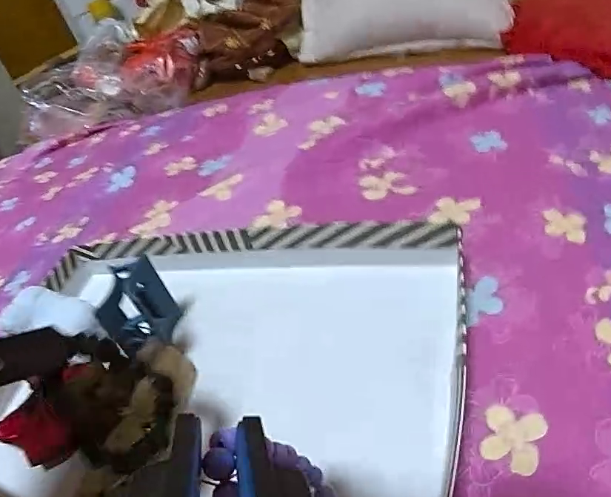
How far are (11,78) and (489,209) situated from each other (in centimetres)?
152.3

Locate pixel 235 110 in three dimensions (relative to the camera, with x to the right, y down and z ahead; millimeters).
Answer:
(-93, -200, 628)

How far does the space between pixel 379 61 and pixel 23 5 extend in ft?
3.509

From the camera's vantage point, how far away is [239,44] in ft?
2.594

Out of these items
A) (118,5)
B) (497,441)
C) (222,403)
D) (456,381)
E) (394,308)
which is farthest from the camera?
(118,5)

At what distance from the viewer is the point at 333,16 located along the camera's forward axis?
77.2cm

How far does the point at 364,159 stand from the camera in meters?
0.419

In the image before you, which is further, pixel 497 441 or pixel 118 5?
pixel 118 5

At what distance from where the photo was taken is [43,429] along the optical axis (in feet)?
0.802

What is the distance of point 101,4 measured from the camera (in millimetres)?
999

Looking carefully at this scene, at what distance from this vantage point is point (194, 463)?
0.090 meters

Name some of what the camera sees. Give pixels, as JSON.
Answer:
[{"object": "purple bead bracelet", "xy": [221, 465]}]

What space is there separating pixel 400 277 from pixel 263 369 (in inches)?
4.22

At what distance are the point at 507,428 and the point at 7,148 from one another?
1868mm

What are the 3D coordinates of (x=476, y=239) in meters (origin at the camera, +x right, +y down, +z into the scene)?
(0.123, -0.009, 0.309)

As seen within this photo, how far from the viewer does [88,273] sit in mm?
387

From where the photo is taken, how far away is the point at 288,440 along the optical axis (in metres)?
0.224
